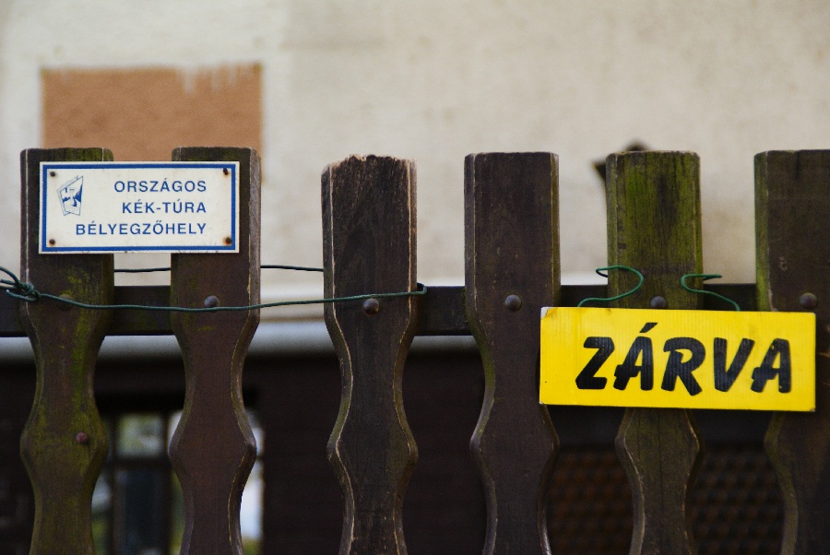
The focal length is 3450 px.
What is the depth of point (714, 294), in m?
3.760
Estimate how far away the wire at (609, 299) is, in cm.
378.0
